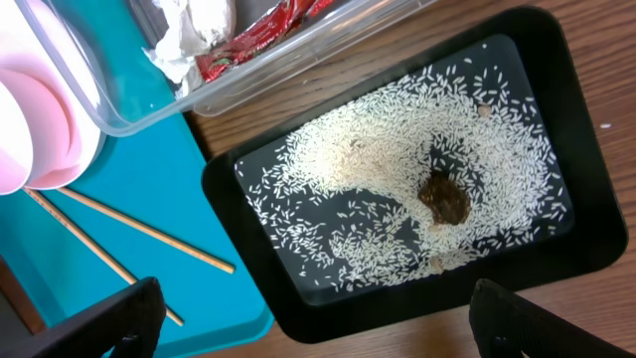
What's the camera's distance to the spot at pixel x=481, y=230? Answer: 0.270 meters
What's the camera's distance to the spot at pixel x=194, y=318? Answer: 0.363 meters
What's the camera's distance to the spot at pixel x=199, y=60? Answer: 0.217 meters
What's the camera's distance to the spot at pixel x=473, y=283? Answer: 0.270 meters
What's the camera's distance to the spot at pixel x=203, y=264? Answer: 0.338 meters
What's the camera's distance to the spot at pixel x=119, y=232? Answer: 0.349 meters
